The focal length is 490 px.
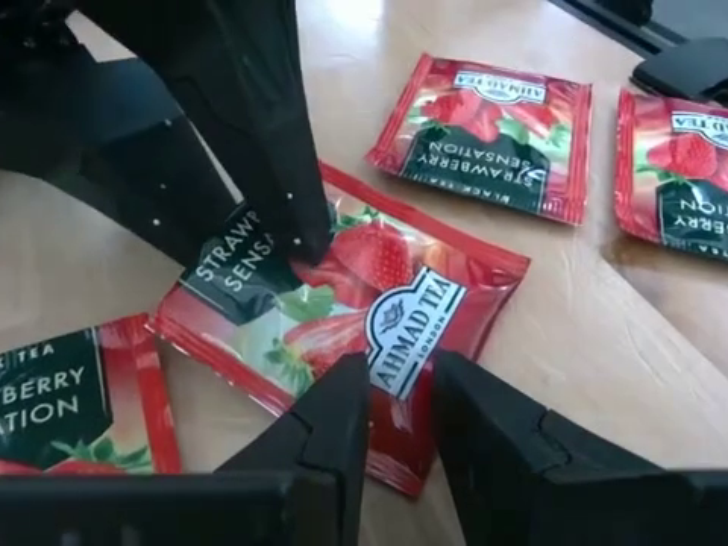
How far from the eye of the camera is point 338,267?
0.11 metres

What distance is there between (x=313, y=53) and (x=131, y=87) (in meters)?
0.07

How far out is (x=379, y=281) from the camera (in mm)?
110

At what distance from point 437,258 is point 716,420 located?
6.2 centimetres

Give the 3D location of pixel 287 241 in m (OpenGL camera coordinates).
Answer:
(-0.018, 0.007, -0.112)

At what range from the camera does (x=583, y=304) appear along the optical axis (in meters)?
0.11

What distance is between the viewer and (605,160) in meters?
0.13

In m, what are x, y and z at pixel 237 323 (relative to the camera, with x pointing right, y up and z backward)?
(-0.027, -0.011, -0.103)

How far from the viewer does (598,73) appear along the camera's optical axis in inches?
6.10

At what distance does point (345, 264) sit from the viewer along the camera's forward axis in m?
0.11

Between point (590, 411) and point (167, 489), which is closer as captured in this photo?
point (167, 489)

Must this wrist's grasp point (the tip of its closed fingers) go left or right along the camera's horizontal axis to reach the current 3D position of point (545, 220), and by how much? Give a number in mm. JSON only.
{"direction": "right", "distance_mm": 37}

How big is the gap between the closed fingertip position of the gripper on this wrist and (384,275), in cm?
2.0

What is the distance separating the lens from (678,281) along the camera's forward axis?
0.11m

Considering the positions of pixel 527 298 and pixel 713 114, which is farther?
pixel 713 114

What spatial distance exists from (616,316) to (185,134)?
0.346 ft

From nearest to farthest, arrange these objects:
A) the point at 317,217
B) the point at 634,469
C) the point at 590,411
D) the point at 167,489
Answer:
the point at 167,489, the point at 634,469, the point at 590,411, the point at 317,217

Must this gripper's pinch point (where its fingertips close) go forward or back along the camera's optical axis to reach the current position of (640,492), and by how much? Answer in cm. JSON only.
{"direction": "back", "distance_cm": 6.8}

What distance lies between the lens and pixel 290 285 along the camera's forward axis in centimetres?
10.9

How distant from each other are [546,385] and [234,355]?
0.06m

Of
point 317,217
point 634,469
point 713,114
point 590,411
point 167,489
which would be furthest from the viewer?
point 713,114

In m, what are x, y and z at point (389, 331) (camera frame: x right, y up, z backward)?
(0.005, -0.012, -0.103)

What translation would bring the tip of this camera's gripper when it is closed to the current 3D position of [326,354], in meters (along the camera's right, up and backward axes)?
(-0.015, 0.003, 0.008)

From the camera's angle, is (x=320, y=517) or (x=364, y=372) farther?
(x=364, y=372)

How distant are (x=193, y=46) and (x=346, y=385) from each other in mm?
72

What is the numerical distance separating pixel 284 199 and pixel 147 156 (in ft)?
0.10

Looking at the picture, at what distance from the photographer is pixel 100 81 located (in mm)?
109
